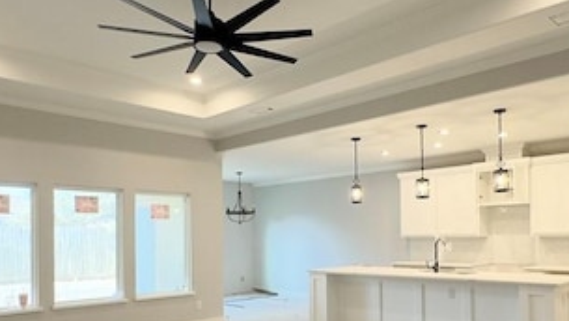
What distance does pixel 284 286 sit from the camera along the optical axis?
38.9 feet

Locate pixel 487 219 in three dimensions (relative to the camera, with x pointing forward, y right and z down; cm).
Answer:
(801, 335, 99)

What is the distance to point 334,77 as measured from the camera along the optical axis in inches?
195

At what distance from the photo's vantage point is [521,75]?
4.48 meters

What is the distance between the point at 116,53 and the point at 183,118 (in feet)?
5.46

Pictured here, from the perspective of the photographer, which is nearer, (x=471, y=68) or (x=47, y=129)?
(x=471, y=68)

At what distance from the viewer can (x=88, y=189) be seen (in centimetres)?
636

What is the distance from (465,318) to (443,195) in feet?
11.3

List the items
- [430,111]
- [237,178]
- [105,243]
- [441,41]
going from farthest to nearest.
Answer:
[237,178] → [105,243] → [430,111] → [441,41]

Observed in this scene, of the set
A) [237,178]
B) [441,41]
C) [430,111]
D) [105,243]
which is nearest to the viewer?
[441,41]

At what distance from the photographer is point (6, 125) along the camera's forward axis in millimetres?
5728

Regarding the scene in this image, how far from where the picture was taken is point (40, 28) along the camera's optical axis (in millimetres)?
4555

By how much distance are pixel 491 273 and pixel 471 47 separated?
8.32ft

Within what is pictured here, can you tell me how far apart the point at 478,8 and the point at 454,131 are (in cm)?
316

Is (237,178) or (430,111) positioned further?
(237,178)

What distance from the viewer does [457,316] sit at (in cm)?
516

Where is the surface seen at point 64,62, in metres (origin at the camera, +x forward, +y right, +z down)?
(5.42, -2.30, -0.99)

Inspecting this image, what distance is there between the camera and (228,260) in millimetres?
12132

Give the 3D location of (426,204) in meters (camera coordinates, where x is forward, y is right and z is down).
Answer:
(8.48, 2.46, 0.79)

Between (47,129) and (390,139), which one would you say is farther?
(390,139)

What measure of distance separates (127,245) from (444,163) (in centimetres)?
558

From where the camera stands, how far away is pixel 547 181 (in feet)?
23.4

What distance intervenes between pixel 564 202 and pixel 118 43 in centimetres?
612
